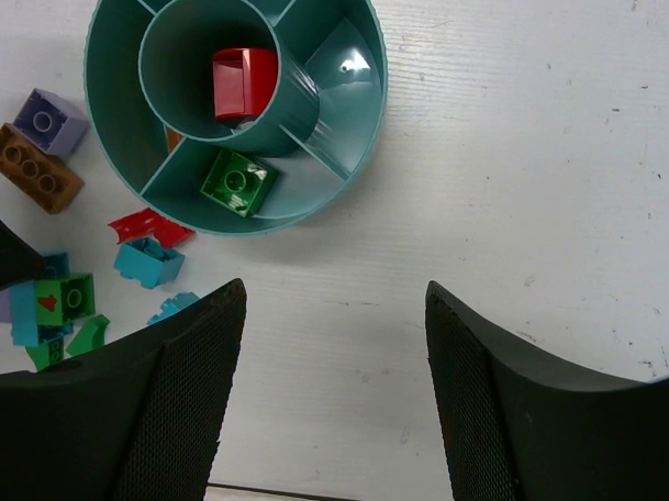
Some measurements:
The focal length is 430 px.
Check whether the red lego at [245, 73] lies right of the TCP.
no
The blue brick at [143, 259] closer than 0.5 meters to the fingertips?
yes
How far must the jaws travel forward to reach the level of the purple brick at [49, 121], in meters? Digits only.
0.173
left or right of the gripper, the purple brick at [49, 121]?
left
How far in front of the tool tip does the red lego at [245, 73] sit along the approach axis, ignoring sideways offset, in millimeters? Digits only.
113
